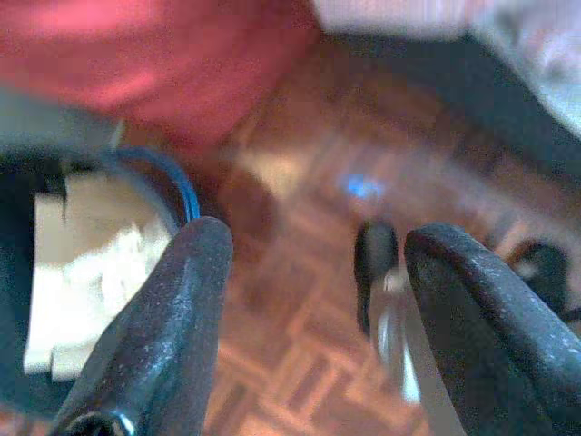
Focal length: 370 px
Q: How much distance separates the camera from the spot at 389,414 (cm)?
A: 66.0 cm
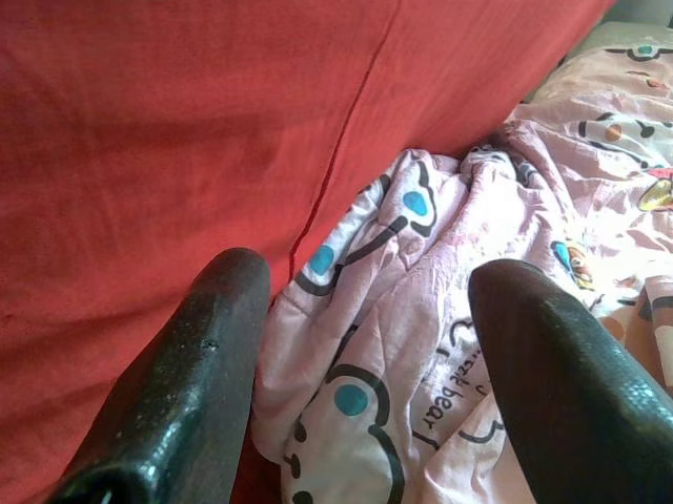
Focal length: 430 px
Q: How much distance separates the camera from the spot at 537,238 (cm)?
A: 43.5 cm
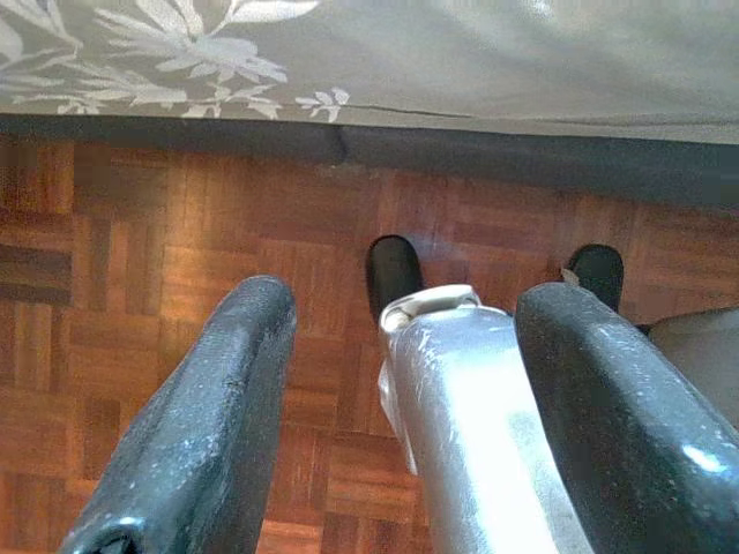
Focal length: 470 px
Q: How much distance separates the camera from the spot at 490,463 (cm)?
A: 12.3 cm
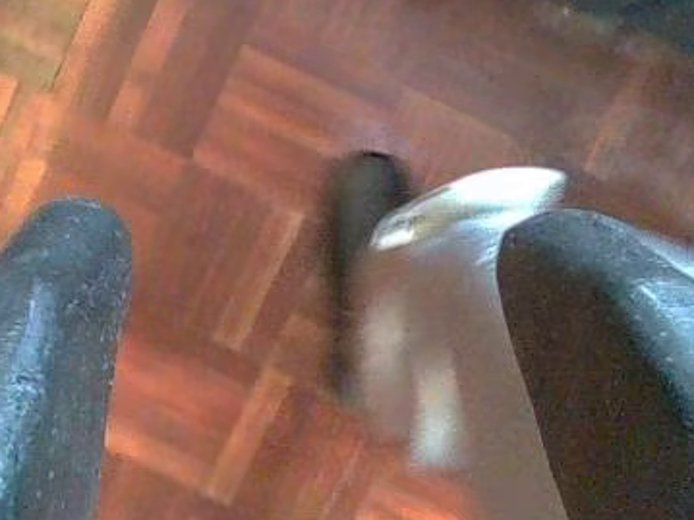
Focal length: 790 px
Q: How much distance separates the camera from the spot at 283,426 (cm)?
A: 70.8 cm
